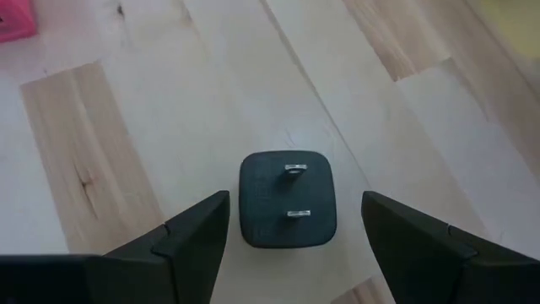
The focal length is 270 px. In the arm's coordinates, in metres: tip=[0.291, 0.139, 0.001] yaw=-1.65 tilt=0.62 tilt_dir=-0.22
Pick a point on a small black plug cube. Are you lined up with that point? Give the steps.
Small black plug cube: at (288, 198)
Going straight down, the gripper lands at: (296, 200)
Error right in the picture: about -0.007 m
Error up in the picture: about -0.002 m
Picture right, in the arm's axes = (cos(yaw), sin(yaw)) = (cos(-1.65), sin(-1.65)) = (-0.079, -0.997)
Picture up, in the arm's axes = (-sin(yaw), cos(yaw)) = (0.997, -0.079)
Move = error right * picture right + error up * picture up = -0.007 * (-0.079, -0.997) + (-0.002) * (0.997, -0.079) = (-0.001, 0.007) m
Goal = tip + move = (0.291, 0.139) + (-0.001, 0.007) = (0.290, 0.146) m
Distance to move = sqrt((-0.001)^2 + 0.007^2) = 0.007 m
Lined up (within 0.02 m)? 0.007 < 0.02, so yes
